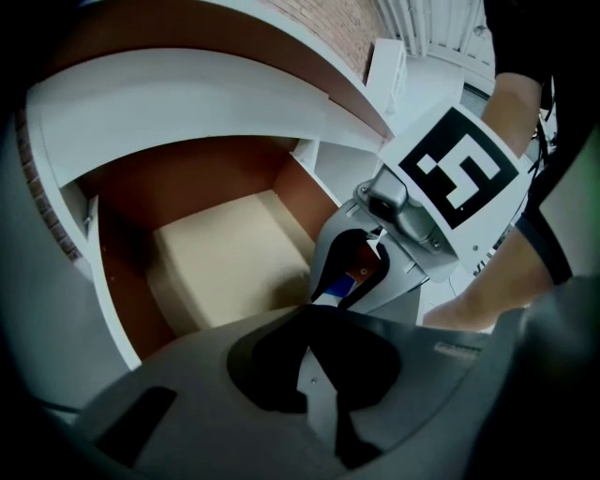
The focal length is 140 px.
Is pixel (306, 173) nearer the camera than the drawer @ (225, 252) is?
no
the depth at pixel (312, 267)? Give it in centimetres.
15.2 cm from the camera.
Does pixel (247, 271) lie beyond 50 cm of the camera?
no
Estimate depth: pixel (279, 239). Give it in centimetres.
26.0 cm.
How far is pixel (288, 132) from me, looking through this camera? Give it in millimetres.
It's roughly 162 mm from the lens.
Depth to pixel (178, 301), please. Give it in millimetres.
142 mm.
